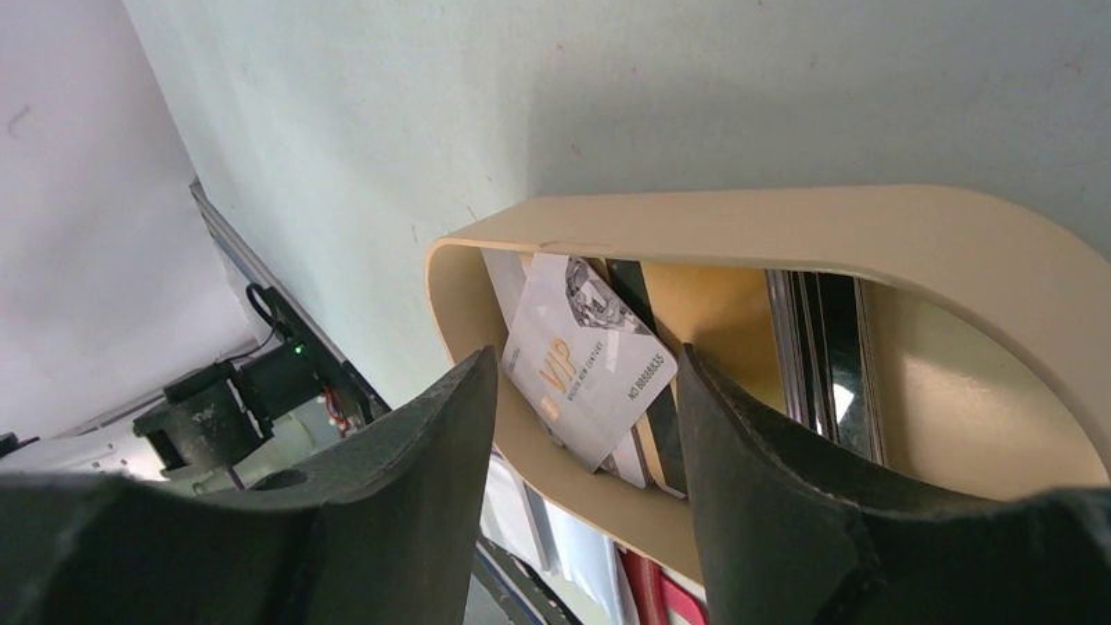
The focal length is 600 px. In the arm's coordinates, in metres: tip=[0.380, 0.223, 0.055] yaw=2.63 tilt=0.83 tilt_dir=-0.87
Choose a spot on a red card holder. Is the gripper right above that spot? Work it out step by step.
Red card holder: pixel (651, 591)
Going straight down, the gripper lands at: (628, 332)
Error right in the picture: about -0.001 m
Error up in the picture: about -0.172 m
Picture right, in the arm's axes = (cos(yaw), sin(yaw)) = (cos(2.63), sin(2.63)) = (-0.872, 0.490)
Picture up, in the arm's axes = (-sin(yaw), cos(yaw)) = (-0.490, -0.872)
Move = error right * picture right + error up * picture up = -0.001 * (-0.872, 0.490) + (-0.172) * (-0.490, -0.872) = (0.085, 0.149) m
Goal = tip + move = (0.380, 0.223) + (0.085, 0.149) = (0.465, 0.372) m
Length of the move = sqrt(0.085^2 + 0.149^2) = 0.172 m
Lined up (within 0.02 m)? 0.172 >= 0.02, so no
